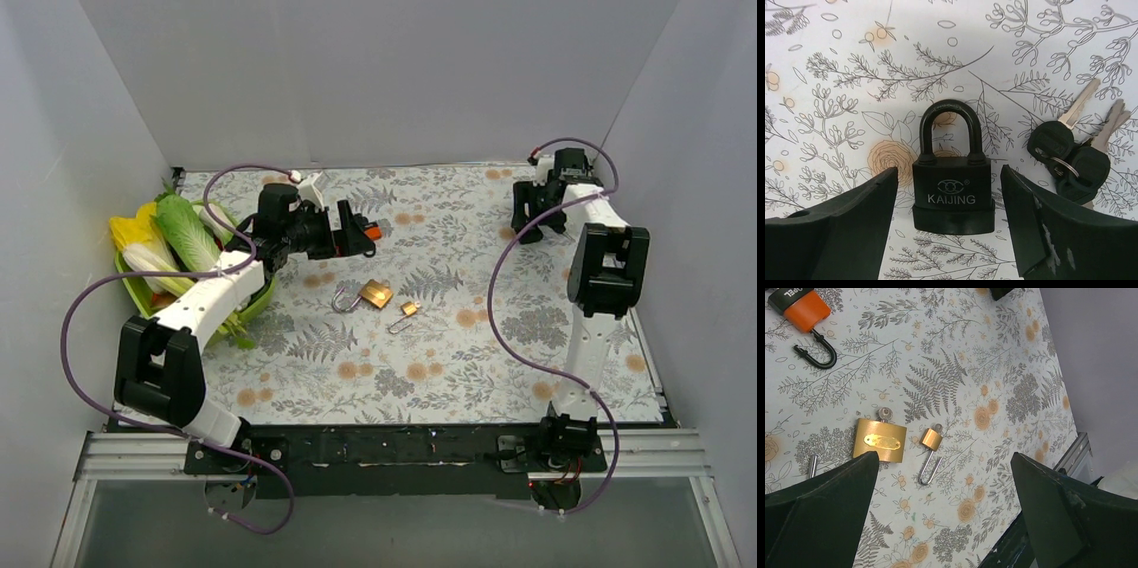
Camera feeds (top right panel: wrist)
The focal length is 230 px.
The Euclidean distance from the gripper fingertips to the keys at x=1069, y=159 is 8 cm.
